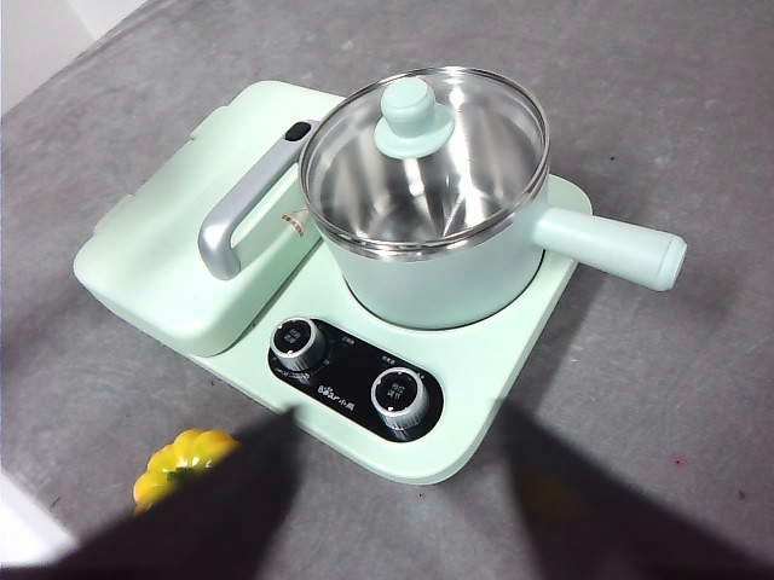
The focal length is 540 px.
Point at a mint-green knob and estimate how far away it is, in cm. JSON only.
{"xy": [415, 126], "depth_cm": 31.2}
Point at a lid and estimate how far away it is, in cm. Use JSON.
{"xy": [423, 163], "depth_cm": 32.7}
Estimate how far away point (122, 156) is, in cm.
66.0
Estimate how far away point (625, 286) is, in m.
0.418
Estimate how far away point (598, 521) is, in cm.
7.5
